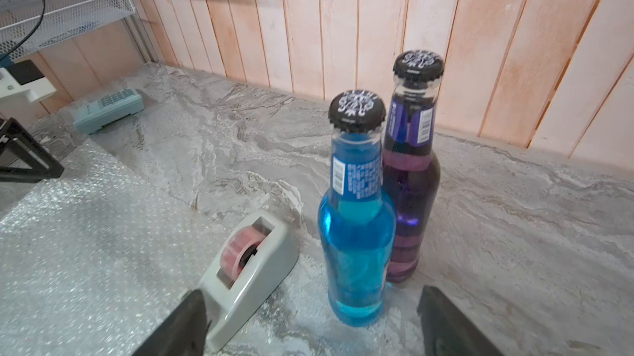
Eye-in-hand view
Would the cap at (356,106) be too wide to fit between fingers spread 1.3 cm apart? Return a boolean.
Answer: True
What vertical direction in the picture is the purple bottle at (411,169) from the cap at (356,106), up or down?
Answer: Down
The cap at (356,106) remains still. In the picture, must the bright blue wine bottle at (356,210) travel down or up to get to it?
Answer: Up
